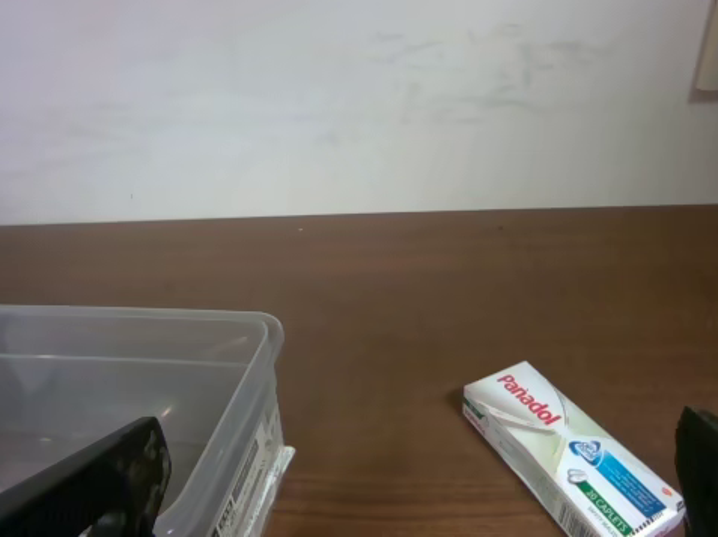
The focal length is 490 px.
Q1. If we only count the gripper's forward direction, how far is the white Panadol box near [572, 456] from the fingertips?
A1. Roughly 12.0 cm.

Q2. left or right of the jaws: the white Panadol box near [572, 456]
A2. I'd say right.

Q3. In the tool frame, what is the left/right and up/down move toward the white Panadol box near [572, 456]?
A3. You'd move 8.9 cm to the right and 12.7 cm down.

